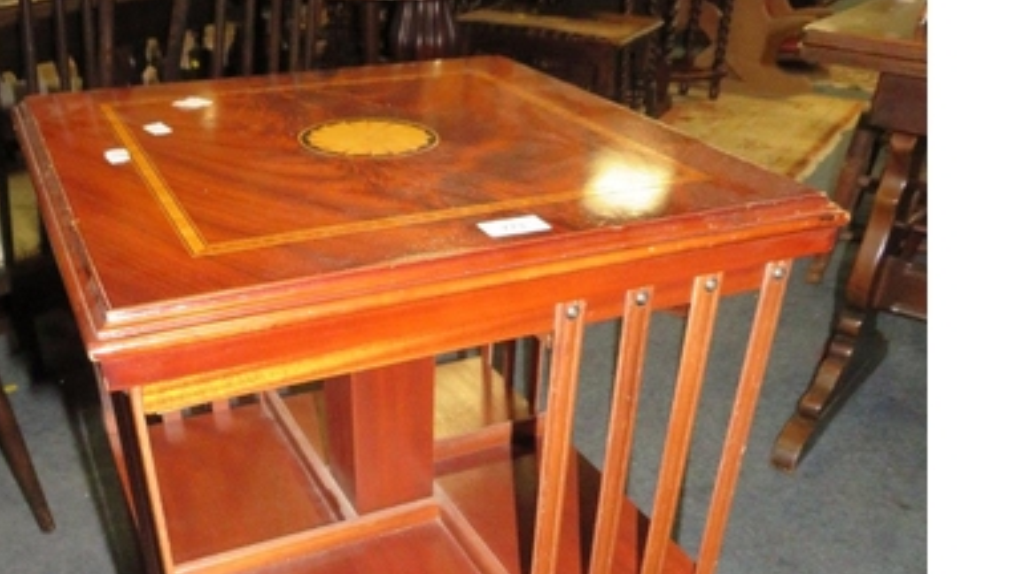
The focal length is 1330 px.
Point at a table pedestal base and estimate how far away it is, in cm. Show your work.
Location: (872, 267)
Edge pixels: (793, 469), (920, 81)
Apparent size = sqrt((920 - 793)**2 + (469 - 81)**2) = 408 px
Actual size ~ 63.6 cm
Depth = focal length * actual size / apparent size = 1330 * 63.6 / 408 = 207.3 cm
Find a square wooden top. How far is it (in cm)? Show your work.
Location: (370, 200)
Edge pixels: (43, 208), (817, 192)
Apparent size = sqrt((817 - 43)**2 + (208 - 192)**2) = 774 px
Actual size ~ 59.1 cm
Depth = focal length * actual size / apparent size = 1330 * 59.1 / 774 = 101.6 cm
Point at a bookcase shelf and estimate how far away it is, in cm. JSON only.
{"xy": [415, 463], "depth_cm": 128.9}
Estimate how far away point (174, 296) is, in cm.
88.1
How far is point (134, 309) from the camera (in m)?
0.87
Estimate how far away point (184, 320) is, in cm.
87.4
